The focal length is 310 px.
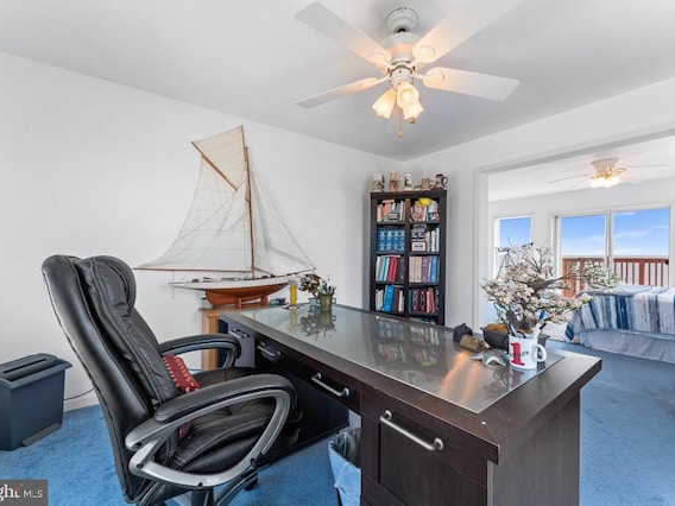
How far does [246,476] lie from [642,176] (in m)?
6.12

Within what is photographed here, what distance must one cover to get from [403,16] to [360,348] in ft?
5.31

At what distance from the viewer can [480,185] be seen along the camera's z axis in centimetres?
334

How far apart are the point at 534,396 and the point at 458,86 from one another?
1.58 meters

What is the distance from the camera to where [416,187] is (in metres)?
3.80

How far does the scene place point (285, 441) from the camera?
1186mm

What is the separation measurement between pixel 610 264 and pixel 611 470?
4882mm

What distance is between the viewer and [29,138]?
6.93ft

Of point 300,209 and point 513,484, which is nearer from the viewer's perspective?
point 513,484

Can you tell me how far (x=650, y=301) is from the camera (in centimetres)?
319

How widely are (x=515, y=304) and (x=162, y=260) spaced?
247cm

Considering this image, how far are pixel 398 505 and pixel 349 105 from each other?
2.63m

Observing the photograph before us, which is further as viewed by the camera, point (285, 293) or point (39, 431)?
point (285, 293)

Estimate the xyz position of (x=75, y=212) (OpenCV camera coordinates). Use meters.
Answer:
(-1.86, -0.29, 2.25)

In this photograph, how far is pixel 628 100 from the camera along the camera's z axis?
233 centimetres

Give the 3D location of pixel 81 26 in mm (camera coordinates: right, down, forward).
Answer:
(-1442, -1278, 1780)

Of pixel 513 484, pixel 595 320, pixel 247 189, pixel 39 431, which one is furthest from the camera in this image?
pixel 595 320

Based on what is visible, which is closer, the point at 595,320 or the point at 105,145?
the point at 105,145

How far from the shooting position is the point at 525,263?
1.04 metres

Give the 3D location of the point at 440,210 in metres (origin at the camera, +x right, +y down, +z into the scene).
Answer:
(1.14, -0.47, 3.38)

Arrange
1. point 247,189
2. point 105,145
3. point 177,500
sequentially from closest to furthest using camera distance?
point 177,500 → point 105,145 → point 247,189

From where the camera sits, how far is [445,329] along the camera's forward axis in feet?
4.93

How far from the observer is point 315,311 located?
1.98 metres
